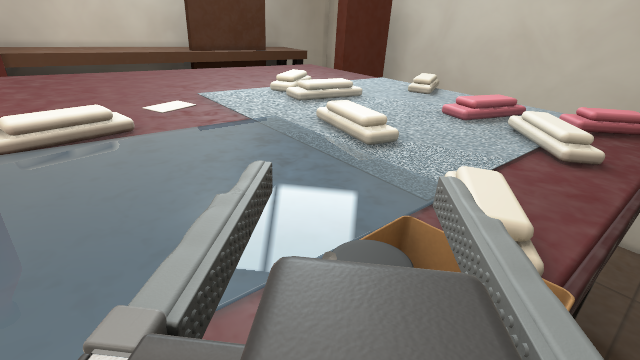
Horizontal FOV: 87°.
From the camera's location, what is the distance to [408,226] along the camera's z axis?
365 mm

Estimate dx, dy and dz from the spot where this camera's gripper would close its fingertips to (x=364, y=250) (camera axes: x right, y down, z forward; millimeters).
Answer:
(2, 27, -29)

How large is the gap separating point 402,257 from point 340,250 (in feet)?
0.082

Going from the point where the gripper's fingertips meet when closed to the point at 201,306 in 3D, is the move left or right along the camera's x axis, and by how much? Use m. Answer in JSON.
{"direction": "left", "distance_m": 0.048}

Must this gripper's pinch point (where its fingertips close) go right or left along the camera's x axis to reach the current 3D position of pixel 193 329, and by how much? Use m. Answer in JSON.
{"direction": "left", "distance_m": 0.049}

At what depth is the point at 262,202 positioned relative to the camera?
5.94 inches

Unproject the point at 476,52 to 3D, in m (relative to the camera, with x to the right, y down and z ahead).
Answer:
(0.971, -0.791, 2.083)

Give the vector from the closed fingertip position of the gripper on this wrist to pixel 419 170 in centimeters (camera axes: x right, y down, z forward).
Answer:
(16.7, -1.9, 45.2)

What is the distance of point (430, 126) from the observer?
900mm

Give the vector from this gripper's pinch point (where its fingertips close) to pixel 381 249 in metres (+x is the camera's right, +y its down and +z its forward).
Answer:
(0.009, 0.027, -0.028)

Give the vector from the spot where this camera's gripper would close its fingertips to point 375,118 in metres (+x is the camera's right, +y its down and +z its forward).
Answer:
(0.107, -0.139, 0.581)

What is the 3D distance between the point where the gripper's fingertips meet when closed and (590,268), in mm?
386

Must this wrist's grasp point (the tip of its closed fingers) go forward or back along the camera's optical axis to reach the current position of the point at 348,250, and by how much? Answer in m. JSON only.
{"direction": "back", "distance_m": 0.029}

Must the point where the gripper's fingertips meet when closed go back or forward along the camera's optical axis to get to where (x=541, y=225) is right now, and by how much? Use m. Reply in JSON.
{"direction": "forward", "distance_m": 0.309}

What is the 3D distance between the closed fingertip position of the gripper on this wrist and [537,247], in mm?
377

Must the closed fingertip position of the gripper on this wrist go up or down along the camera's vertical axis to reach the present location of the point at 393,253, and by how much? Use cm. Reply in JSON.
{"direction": "down", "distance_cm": 2.8}

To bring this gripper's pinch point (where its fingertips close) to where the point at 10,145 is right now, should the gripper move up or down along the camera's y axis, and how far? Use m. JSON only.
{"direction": "up", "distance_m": 0.063}

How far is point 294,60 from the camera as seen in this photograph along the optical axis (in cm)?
255.7
